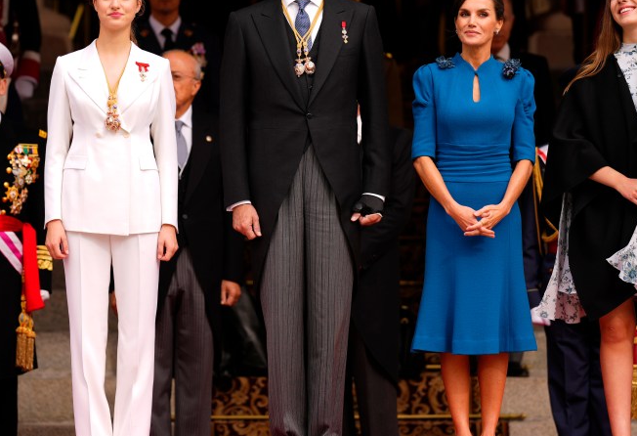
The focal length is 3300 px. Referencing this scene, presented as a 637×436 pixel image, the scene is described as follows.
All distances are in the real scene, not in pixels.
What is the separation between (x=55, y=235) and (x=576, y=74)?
2088 mm

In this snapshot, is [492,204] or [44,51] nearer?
[492,204]

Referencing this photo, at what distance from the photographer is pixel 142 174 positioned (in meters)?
11.4

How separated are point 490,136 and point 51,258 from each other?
266cm

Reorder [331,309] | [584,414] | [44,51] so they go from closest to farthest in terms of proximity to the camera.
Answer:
[331,309]
[584,414]
[44,51]

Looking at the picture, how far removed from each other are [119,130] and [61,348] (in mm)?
5330

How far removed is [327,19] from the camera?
1157cm

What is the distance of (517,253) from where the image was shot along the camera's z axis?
11.7 metres

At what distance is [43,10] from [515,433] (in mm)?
9915

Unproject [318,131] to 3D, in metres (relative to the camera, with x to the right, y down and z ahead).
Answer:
(0.00, -0.30, 11.42)

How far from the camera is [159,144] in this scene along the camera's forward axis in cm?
1158

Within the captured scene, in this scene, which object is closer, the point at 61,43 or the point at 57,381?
the point at 57,381

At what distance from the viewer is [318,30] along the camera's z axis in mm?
11575

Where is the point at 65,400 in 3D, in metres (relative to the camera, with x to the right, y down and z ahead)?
(-1.20, 0.87, 15.72)

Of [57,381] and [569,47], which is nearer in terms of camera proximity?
[57,381]

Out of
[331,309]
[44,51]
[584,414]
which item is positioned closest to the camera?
[331,309]

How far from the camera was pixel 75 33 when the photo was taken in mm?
22979

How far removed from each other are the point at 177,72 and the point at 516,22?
615 cm

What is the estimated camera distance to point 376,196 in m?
11.4

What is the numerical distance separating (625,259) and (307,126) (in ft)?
3.93

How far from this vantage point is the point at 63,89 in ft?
37.4

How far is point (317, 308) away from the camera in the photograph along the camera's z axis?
11401 millimetres

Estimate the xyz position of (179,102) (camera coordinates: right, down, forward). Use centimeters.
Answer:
(-58, -48, 1382)
